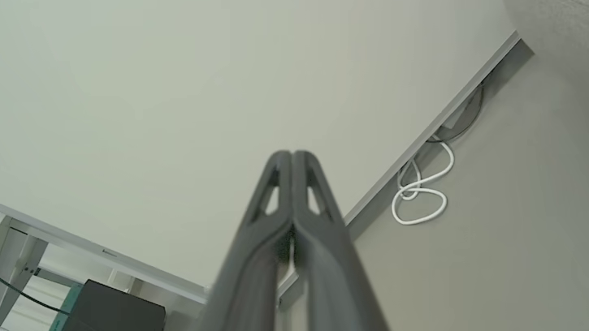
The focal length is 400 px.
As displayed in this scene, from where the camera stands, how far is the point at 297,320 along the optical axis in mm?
1042

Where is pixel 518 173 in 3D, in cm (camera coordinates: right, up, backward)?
(37.8, -1.3, -66.8)

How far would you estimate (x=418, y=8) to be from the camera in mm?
674

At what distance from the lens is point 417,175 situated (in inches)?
35.07

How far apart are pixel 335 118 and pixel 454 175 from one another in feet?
0.87

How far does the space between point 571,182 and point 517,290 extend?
17.8 cm

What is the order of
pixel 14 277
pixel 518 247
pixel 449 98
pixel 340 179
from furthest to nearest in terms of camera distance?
pixel 14 277, pixel 340 179, pixel 449 98, pixel 518 247

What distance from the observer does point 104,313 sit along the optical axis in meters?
2.08

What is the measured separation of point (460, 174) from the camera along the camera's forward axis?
2.584ft

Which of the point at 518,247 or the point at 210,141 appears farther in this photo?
the point at 210,141

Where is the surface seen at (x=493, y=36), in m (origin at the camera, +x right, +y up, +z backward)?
(0.363, 0.236, -0.709)

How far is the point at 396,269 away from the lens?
2.715 feet

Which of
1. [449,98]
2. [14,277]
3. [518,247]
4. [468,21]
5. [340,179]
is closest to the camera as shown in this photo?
[518,247]

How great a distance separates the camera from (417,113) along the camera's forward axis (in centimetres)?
78.9

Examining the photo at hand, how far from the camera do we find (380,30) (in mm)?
692

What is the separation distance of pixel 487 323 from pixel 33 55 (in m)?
0.87

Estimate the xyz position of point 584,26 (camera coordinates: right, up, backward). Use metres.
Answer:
(0.205, 0.098, -0.270)

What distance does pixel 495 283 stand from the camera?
0.62 meters

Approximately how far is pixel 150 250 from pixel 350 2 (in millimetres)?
716

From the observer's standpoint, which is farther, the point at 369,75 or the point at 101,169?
the point at 101,169

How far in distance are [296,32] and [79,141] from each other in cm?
48.3

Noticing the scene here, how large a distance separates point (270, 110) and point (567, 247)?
1.731 feet

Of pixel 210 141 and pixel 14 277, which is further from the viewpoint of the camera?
pixel 14 277
